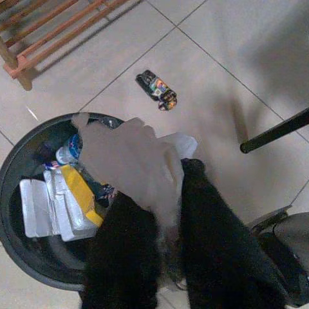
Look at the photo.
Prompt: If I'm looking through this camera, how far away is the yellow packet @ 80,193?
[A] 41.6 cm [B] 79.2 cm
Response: A

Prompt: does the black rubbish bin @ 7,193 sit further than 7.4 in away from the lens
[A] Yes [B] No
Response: A

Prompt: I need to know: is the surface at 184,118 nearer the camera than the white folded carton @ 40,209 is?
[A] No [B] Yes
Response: A

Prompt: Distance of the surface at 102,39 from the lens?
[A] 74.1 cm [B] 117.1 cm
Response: A

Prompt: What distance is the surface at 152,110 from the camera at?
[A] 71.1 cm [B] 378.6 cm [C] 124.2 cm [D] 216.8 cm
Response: A

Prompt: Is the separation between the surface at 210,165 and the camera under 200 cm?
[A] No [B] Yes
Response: B

